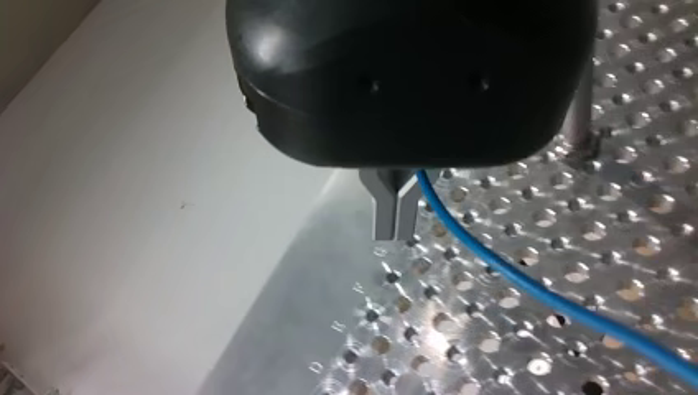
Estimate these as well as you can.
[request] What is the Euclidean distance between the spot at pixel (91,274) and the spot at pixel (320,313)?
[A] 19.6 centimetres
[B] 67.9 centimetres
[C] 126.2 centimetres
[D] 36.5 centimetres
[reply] C
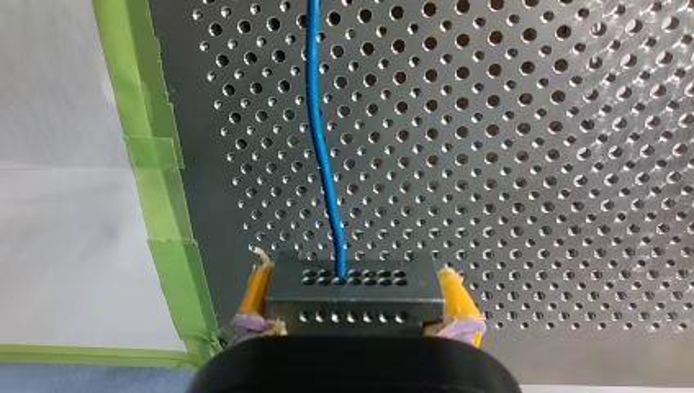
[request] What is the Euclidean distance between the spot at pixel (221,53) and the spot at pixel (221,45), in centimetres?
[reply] 0.5 centimetres
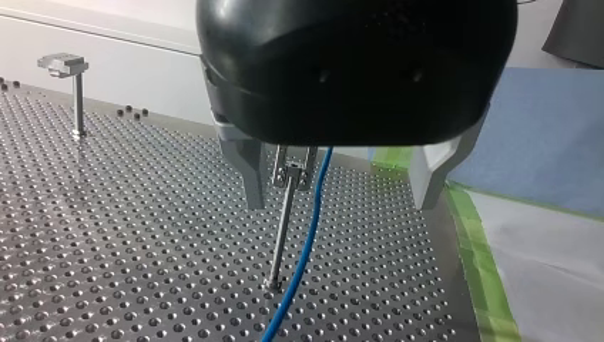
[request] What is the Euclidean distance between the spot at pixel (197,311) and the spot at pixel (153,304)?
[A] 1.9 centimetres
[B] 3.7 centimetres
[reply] B
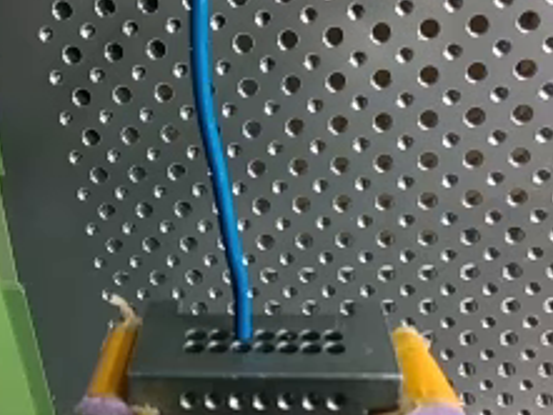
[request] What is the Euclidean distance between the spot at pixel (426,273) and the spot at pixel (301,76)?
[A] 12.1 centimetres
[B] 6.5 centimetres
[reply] A
